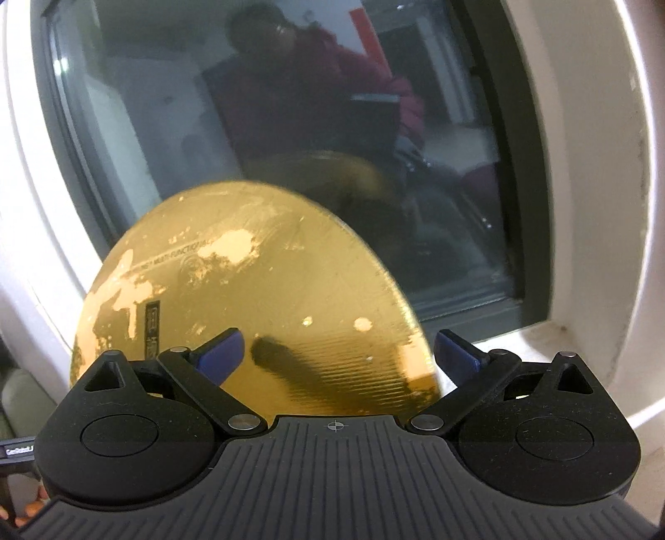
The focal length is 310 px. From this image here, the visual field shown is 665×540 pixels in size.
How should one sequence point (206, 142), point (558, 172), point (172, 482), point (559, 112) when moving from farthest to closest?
point (206, 142) > point (558, 172) > point (559, 112) > point (172, 482)

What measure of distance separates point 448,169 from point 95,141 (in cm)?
40.7

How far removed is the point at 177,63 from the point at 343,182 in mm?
209

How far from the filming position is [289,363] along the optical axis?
0.144 metres

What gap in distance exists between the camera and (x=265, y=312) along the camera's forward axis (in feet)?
0.521

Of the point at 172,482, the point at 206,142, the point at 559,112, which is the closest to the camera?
the point at 172,482

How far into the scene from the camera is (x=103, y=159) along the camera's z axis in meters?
0.288

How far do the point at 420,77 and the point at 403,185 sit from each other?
0.300ft

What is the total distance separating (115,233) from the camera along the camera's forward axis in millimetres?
305

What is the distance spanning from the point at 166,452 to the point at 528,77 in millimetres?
294

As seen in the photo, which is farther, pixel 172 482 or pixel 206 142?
pixel 206 142

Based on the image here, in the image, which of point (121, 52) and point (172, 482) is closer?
point (172, 482)

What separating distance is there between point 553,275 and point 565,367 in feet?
0.779

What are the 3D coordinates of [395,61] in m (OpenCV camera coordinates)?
(0.044, -0.162, 0.201)

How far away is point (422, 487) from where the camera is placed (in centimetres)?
4.0

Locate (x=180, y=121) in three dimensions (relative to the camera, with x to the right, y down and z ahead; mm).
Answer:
(-155, -143, 251)

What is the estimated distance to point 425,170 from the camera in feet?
0.785

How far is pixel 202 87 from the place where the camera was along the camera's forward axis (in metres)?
0.232

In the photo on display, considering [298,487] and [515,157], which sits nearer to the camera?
[298,487]

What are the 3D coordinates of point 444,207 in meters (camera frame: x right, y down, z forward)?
(0.090, -0.052, 0.253)

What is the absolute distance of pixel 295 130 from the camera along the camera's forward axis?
0.785ft

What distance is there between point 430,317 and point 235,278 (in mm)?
201

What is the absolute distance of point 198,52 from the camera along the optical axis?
218 mm
